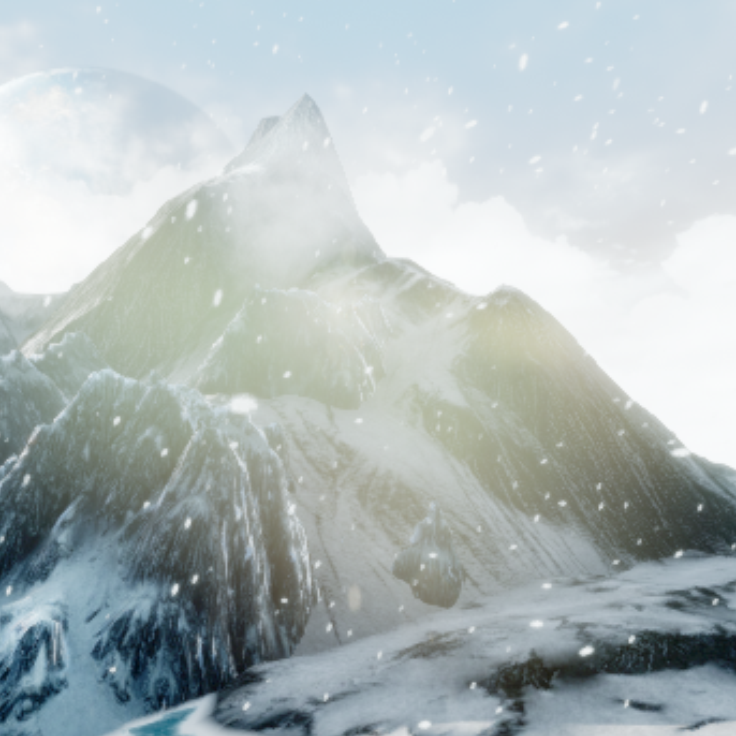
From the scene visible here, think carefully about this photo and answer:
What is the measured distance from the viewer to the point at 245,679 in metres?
11.4

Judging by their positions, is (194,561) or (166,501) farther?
(166,501)

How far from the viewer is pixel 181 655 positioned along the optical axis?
1141 cm

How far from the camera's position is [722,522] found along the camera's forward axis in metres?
20.5

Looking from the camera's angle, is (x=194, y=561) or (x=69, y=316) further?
(x=69, y=316)

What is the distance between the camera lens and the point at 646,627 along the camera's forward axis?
9.56 metres

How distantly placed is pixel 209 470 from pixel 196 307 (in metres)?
24.4

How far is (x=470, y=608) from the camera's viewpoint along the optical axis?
14.3 m

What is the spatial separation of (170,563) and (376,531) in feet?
17.8

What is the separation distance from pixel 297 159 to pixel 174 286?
601 inches

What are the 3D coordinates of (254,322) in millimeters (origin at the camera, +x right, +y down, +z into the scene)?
(-3657, -1564, 23382)

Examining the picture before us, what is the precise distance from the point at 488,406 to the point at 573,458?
3.17 meters

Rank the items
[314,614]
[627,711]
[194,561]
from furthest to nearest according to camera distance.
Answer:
[314,614], [194,561], [627,711]

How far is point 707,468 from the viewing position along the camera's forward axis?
25.1m

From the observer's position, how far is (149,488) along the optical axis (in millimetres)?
14796

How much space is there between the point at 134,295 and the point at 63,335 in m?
3.97

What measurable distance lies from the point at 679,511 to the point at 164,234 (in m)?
32.5

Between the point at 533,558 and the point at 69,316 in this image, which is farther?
the point at 69,316

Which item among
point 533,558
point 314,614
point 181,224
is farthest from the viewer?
point 181,224

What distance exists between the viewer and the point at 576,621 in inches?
412

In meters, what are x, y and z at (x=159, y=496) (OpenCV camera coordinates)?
(-4.07, 2.53, 14.53)

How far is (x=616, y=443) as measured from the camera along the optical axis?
21.8 m

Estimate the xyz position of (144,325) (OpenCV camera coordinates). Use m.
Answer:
(-11.25, -2.33, 36.81)
